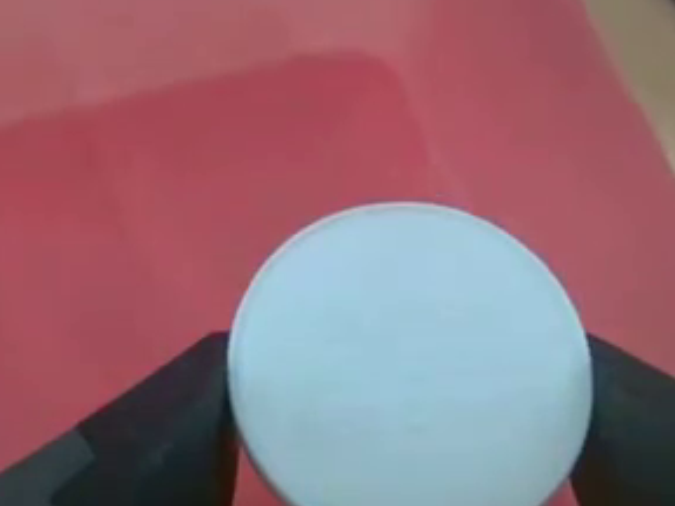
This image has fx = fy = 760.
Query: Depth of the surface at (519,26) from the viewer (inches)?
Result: 8.1 in
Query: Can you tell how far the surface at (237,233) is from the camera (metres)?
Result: 0.175 m
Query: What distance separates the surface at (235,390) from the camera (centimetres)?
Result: 9.3 cm
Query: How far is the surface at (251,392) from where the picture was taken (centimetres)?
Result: 9.3 cm
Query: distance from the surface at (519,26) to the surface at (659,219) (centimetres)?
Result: 6.5 cm
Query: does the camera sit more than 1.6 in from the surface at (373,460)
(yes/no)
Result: Yes
